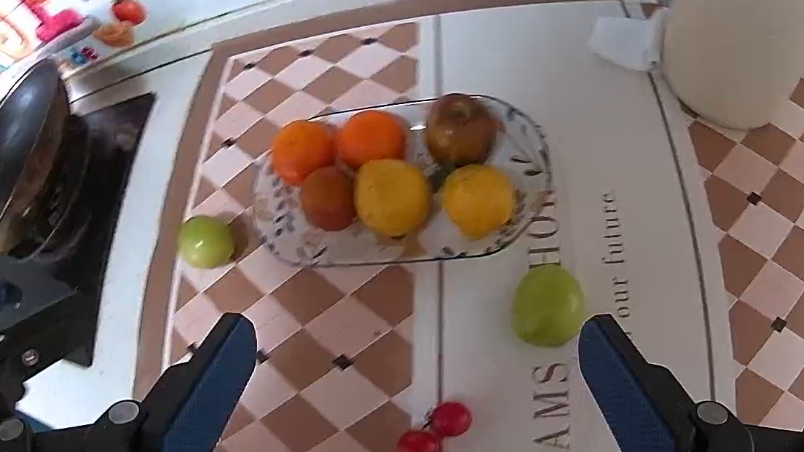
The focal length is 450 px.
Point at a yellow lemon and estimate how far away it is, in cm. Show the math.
Position in the image: (477, 196)
Opposite edges: (447, 214), (510, 182)
Size in the image = √((510 - 447)² + (214 - 182)²) = 71 px
True size ≈ 5.5 cm
Depth = focal length · true size / size in the image = 450 · 5.5 / 71 = 34.9 cm
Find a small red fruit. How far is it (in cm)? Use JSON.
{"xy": [416, 448], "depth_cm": 29.9}
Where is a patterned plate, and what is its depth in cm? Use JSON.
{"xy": [521, 150], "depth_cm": 39.3}
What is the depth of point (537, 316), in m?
0.304
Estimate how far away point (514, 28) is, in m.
0.478
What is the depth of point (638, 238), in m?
0.351
